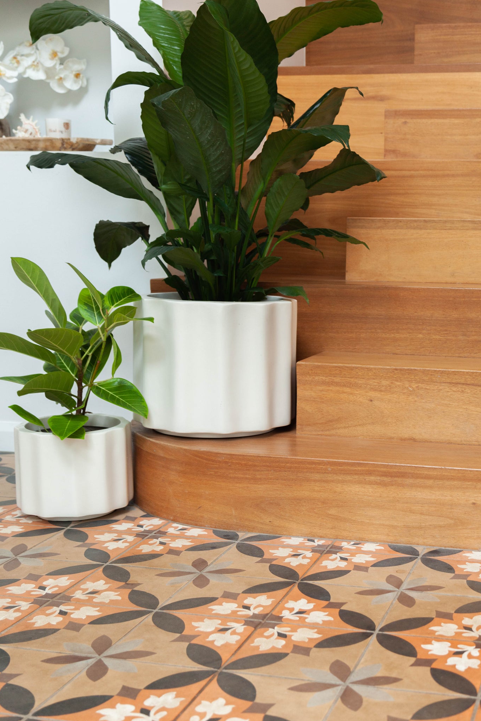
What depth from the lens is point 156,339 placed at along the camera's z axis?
1.88m

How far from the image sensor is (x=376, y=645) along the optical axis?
1.29 metres

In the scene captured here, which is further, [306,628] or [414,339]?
[414,339]

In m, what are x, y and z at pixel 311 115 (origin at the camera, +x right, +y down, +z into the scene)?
(0.17, -0.57, 1.86)

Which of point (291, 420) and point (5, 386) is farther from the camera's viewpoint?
point (5, 386)

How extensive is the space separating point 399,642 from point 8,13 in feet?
8.59

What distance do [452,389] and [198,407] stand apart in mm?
579

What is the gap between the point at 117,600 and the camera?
147cm

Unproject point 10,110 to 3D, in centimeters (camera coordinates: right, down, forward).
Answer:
(-83, -90, 288)

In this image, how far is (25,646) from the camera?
131cm

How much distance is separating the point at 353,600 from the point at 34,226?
148 centimetres

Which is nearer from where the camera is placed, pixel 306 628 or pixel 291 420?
pixel 306 628

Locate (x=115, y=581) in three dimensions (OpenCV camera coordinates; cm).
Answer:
(-24, 43, 156)

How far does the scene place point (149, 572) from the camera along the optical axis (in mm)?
1591

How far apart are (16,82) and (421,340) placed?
1792mm

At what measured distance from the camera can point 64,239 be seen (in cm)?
236

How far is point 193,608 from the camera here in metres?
1.43

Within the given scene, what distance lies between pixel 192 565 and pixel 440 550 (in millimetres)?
516

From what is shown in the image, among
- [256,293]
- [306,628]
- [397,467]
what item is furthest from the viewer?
[256,293]

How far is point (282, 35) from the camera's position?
1.83 metres

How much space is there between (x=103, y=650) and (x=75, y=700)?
143 millimetres

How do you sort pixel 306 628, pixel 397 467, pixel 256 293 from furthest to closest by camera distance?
pixel 256 293, pixel 397 467, pixel 306 628

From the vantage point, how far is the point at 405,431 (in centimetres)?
185
